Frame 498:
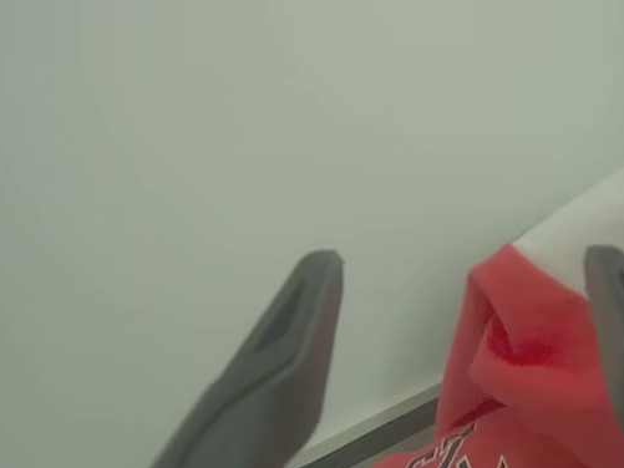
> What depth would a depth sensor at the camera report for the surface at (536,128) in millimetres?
758 mm
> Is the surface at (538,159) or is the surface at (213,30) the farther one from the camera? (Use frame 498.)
the surface at (538,159)
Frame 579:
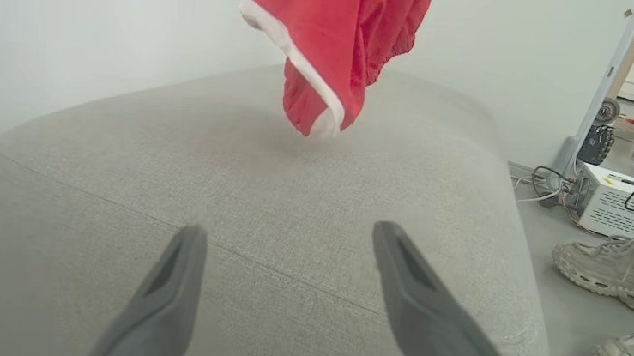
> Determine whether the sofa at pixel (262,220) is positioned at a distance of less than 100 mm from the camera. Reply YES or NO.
NO
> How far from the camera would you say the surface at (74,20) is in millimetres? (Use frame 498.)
516 mm
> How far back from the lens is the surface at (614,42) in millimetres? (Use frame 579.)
1219 mm
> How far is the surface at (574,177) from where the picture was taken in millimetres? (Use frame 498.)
825 mm
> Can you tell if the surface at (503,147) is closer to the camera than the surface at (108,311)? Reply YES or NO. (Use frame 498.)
NO
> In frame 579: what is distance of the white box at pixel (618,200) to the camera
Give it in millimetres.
1068 mm
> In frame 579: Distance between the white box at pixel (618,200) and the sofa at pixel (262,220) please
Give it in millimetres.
1080 mm
